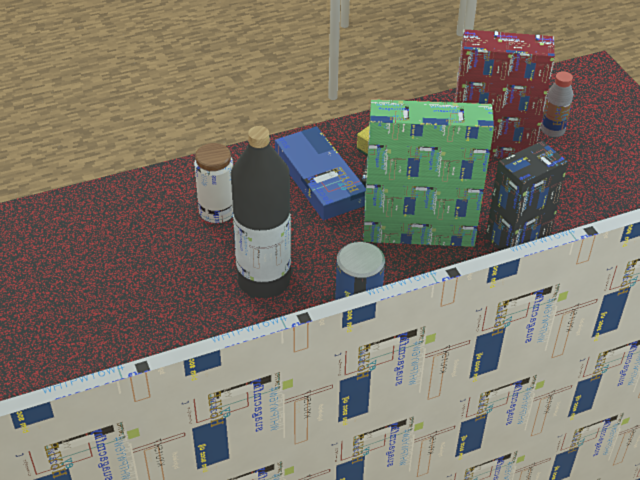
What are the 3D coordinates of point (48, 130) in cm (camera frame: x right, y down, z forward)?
(-79.6, -32.1, 319.6)

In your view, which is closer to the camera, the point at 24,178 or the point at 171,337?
the point at 171,337

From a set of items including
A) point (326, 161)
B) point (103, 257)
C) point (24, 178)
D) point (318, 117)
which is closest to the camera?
point (103, 257)

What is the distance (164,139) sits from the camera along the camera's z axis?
10.414 ft

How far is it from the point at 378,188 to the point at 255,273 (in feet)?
0.794

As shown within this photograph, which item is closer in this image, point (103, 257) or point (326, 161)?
point (103, 257)

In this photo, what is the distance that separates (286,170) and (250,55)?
1.917 metres

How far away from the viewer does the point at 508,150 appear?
1.992 metres

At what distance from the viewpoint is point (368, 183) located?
69.01 inches

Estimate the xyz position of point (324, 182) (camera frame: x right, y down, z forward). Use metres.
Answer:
(0.008, -0.100, 1.899)

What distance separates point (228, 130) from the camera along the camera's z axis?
126.20 inches

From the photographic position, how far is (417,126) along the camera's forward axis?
1663 mm

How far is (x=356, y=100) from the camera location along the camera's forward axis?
331.0 cm

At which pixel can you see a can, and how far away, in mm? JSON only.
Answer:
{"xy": [358, 269], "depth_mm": 1657}

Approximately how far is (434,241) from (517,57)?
342mm

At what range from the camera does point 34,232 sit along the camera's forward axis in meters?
1.857

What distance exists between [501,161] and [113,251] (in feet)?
2.158

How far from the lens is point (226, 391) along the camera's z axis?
4.334ft
